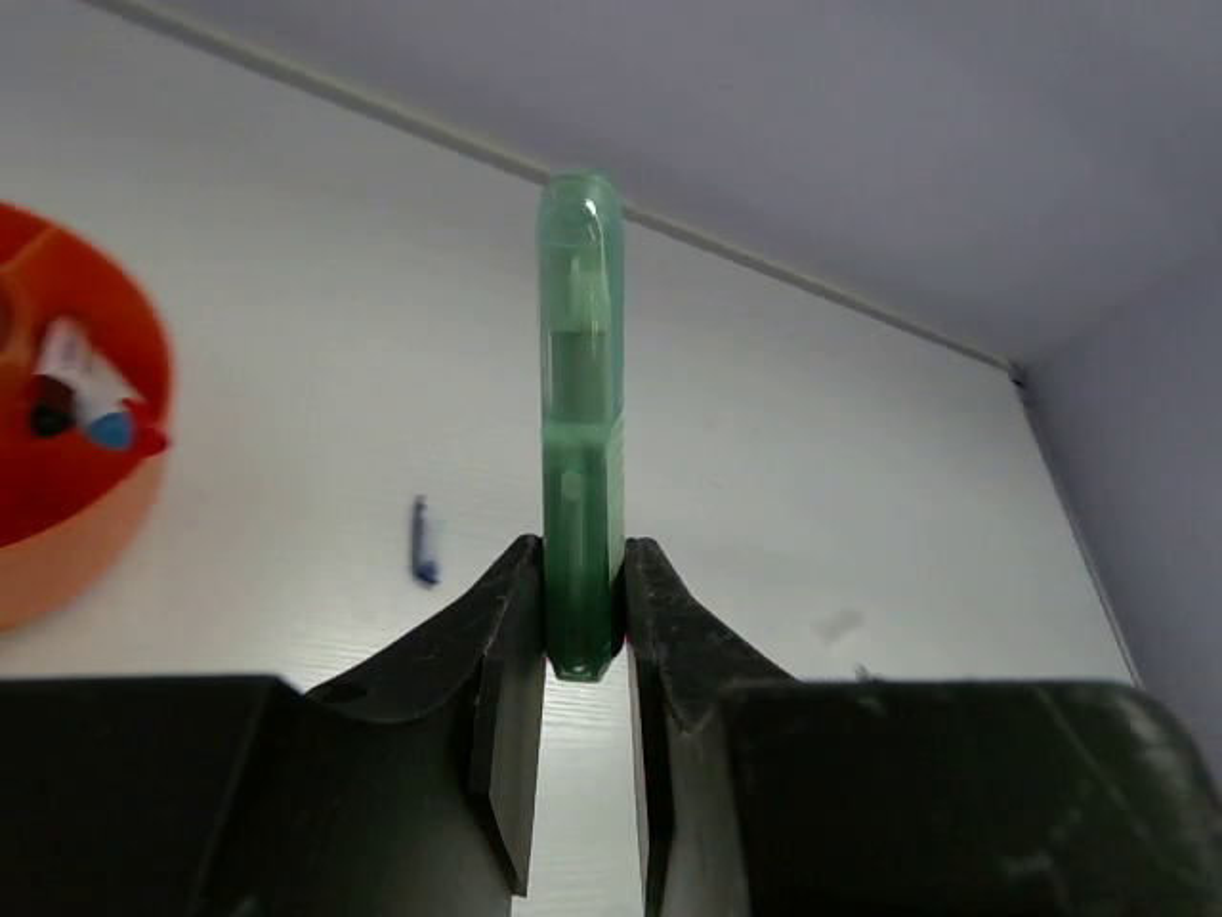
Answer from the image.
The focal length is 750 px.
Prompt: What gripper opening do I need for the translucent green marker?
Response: 1.2 cm

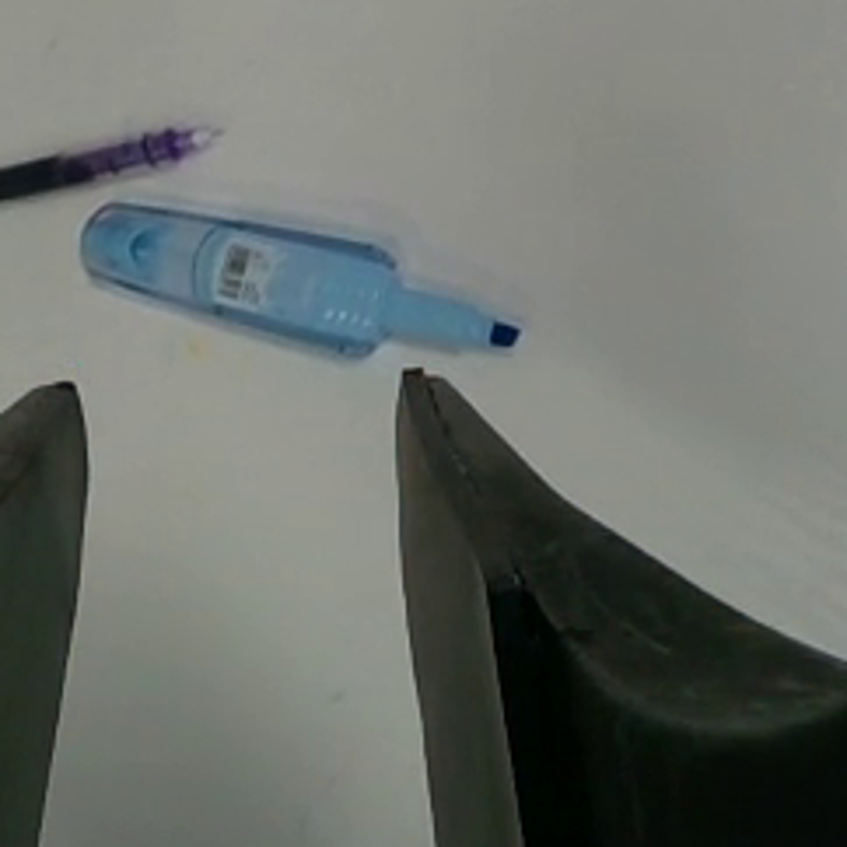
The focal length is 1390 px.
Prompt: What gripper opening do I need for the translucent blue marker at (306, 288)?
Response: 2.6 cm

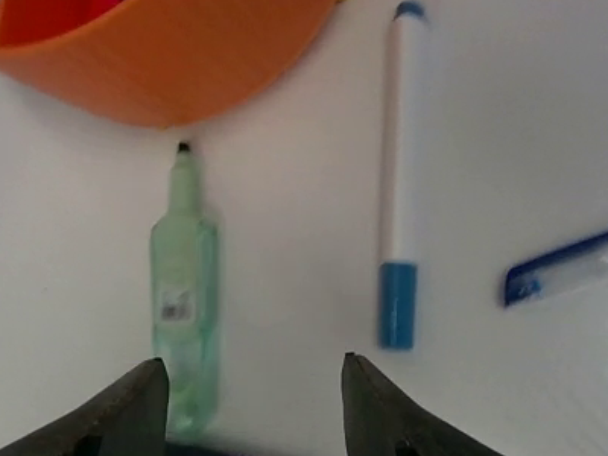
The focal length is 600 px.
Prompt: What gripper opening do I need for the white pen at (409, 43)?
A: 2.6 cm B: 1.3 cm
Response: B

